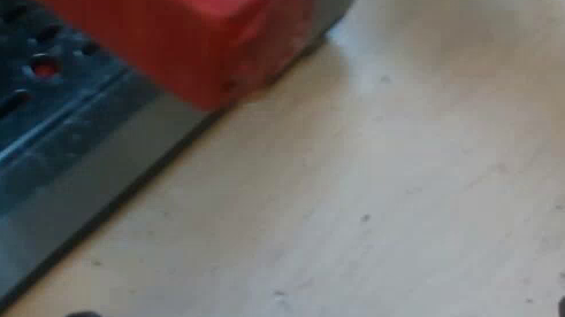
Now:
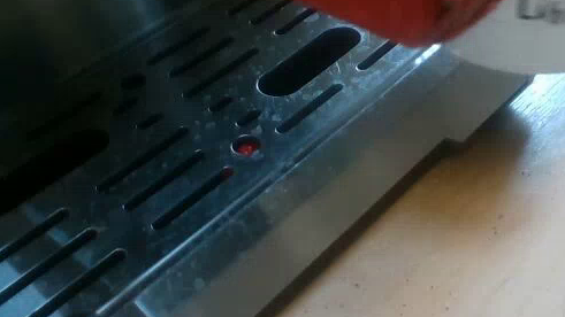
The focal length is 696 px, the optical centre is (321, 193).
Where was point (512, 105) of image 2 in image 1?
[329, 34]
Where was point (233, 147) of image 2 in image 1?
[29, 67]
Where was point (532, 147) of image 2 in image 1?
[344, 78]
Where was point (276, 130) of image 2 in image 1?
[80, 51]
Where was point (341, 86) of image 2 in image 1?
hidden
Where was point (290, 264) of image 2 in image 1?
[95, 196]
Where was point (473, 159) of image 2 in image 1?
[289, 87]
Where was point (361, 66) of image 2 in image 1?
out of view
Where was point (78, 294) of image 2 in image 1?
out of view
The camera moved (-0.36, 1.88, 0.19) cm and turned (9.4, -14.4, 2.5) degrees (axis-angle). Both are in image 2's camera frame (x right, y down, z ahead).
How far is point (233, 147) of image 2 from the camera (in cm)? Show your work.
Same point in image 1: (29, 67)
Lens distortion: small
With the camera's turn undone = (29, 67) rotated by (-9.4, 14.4, -2.5) degrees = (219, 196)
Parallax in y = 196 - 147 = 49 px
Pixels from centre = 196 - 193 = 3 px
Depth = (focal length * move down - pixels from centre * move ahead) / parallax = (696 * 1.88 - 3 * 0.19) / 49 = (1308.48 - 0.57) / 49 = 1307.91 / 49 = 26.7 cm
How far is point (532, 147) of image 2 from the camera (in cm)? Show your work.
Same point in image 1: (344, 78)
Lens distortion: small
With the camera's turn undone = (344, 78) rotated by (-9.4, 14.4, -2.5) degrees = (520, 187)
Parallax in y = 187 - 147 = 40 px
Pixels from centre = 187 - 193 = -6 px
Depth = (focal length * move down - pixels from centre * move ahead) / parallax = (696 * 1.88 - (-6) * 0.19) / 40 = (1308.48 - (-1.14)) / 40 = 1309.62 / 40 = 32.7 cm
